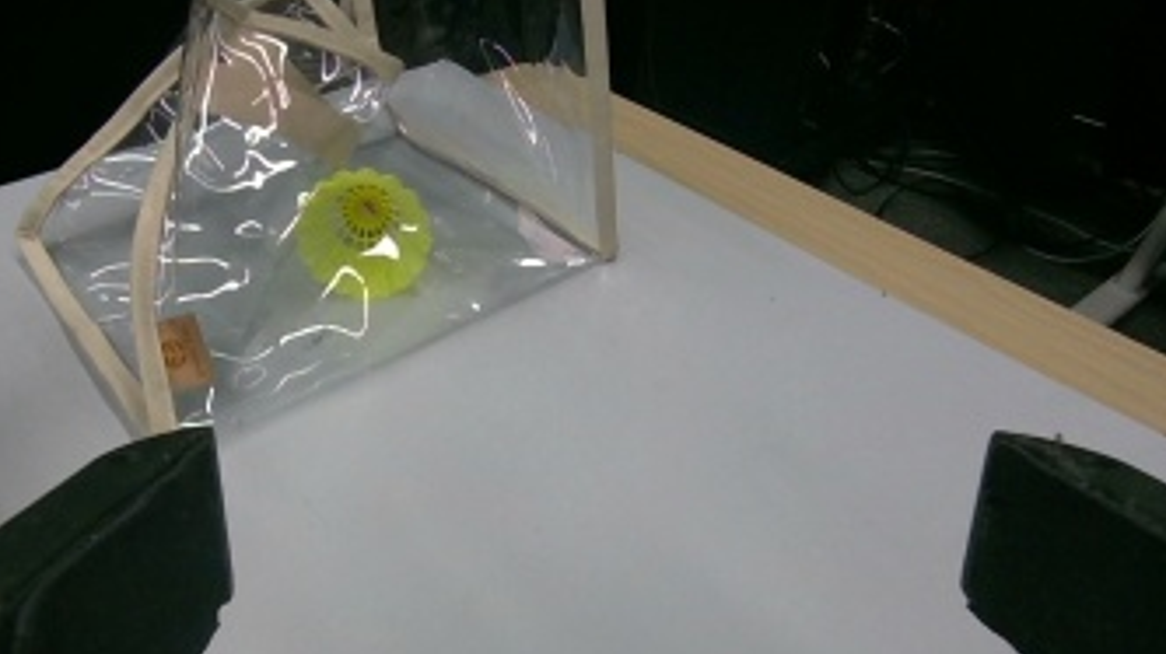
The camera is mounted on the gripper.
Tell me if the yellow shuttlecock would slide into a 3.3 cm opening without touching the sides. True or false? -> false
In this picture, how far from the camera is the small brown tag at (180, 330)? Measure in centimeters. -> 32.0 cm
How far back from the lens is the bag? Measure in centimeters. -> 37.1 cm
